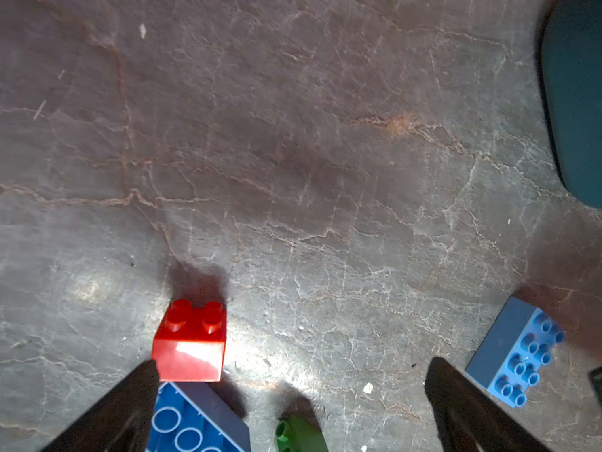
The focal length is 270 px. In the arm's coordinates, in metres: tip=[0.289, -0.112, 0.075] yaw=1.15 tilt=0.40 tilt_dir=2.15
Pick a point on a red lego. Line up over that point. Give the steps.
Red lego: at (188, 344)
Spot straight below the gripper: (263, 296)
Error right in the picture ≈ -0.038 m
Error up in the picture ≈ -0.005 m
Picture right, in the arm's axes = (cos(yaw), sin(yaw)) = (cos(1.15), sin(1.15)) = (0.408, 0.913)
Picture up, in the arm's axes = (-sin(yaw), cos(yaw)) = (-0.913, 0.408)
Move = error right × picture right + error up × picture up = -0.038 × (0.408, 0.913) + (-0.005) × (-0.913, 0.408) = (-0.011, -0.037) m
New position = tip + move = (0.289, -0.112) + (-0.011, -0.037) = (0.278, -0.149) m
Distance to move = √((-0.011)² + (-0.037)²) = 0.039 m
Lined up to begin with (within 0.02 m)? 0.039 ≥ 0.02, so no
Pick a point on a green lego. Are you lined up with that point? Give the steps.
Green lego: at (301, 444)
Spot straight below the gripper: (263, 296)
Error right in the picture ≈ 0.017 m
Error up in the picture ≈ -0.077 m
Picture right, in the arm's axes = (cos(yaw), sin(yaw)) = (cos(1.15), sin(1.15)) = (0.408, 0.913)
Picture up, in the arm's axes = (-sin(yaw), cos(yaw)) = (-0.913, 0.408)
Move = error right × picture right + error up × picture up = 0.017 × (0.408, 0.913) + (-0.077) × (-0.913, 0.408) = (0.077, -0.016) m
New position = tip + move = (0.289, -0.112) + (0.077, -0.016) = (0.366, -0.128) m
Distance to move = √(0.077² + (-0.016)²) = 0.079 m
Lined up (within 0.02 m)? 0.079 ≥ 0.02, so no
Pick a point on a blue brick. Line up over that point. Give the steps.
Blue brick: at (522, 337)
Spot straight below the gripper: (263, 296)
Error right in the picture ≈ 0.175 m
Error up in the picture ≈ -0.038 m
Picture right, in the arm's axes = (cos(yaw), sin(yaw)) = (cos(1.15), sin(1.15)) = (0.408, 0.913)
Picture up, in the arm's axes = (-sin(yaw), cos(yaw)) = (-0.913, 0.408)
Move = error right × picture right + error up × picture up = 0.175 × (0.408, 0.913) + (-0.038) × (-0.913, 0.408) = (0.106, 0.144) m
New position = tip + move = (0.289, -0.112) + (0.106, 0.144) = (0.395, 0.032) m
Distance to move = √(0.106² + 0.144²) = 0.179 m
Lined up to begin with (within 0.02 m)? 0.179 ≥ 0.02, so no
